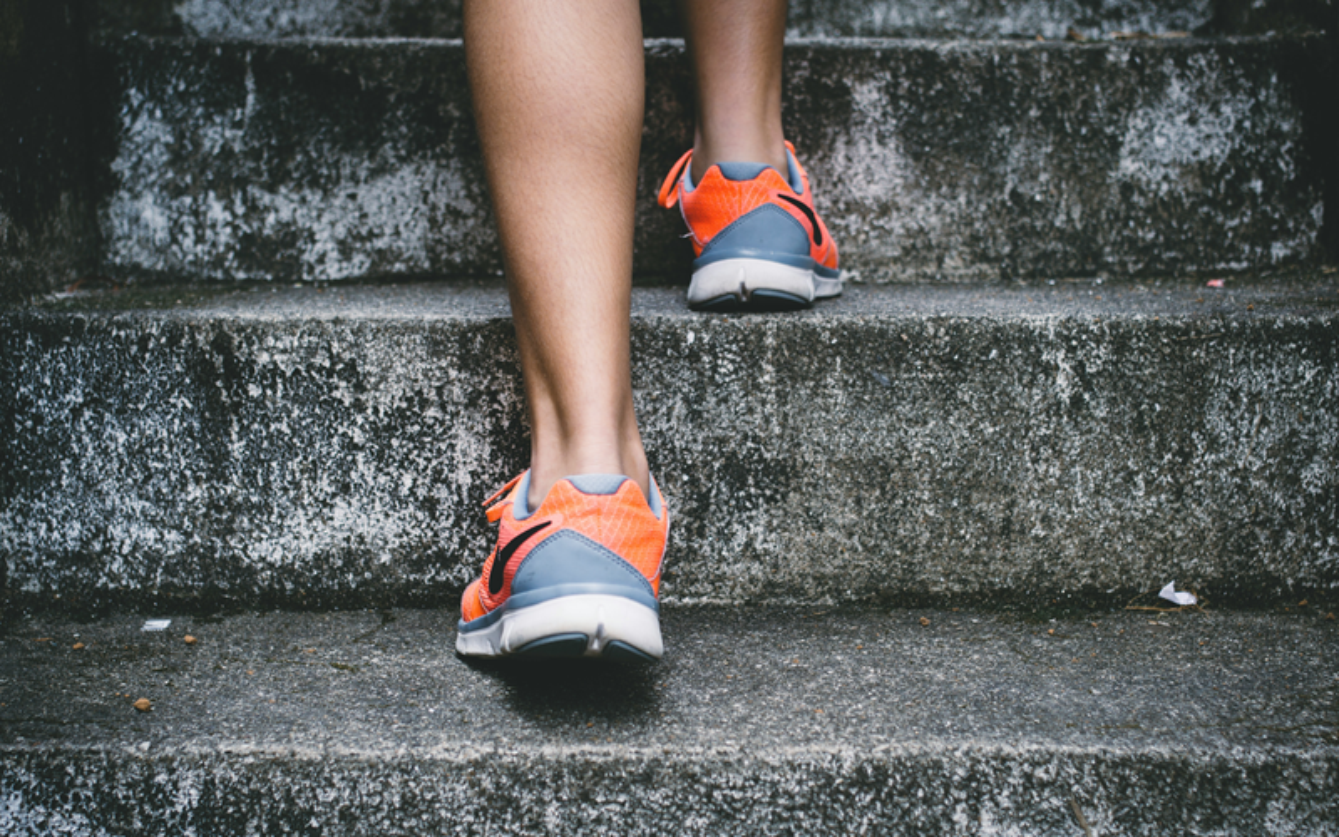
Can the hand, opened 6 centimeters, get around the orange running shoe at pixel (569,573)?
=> No.
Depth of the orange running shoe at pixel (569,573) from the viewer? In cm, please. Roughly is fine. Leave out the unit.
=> 43
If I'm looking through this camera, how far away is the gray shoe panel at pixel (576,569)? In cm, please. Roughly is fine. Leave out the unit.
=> 43
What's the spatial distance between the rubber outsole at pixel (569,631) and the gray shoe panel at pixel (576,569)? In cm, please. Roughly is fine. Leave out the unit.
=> 3
